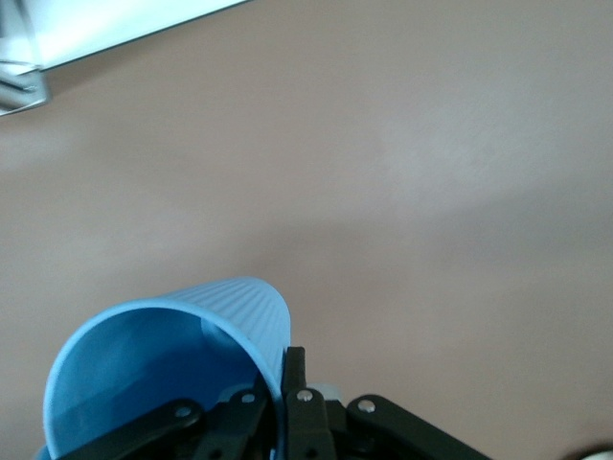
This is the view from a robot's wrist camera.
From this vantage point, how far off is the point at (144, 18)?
43.5 centimeters
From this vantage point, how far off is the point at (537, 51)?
39.7 centimeters
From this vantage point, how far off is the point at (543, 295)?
41.8 centimeters
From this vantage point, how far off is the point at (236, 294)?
19.8 centimeters
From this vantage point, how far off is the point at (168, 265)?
48.1 centimeters
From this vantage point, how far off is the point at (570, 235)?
40.8 centimeters
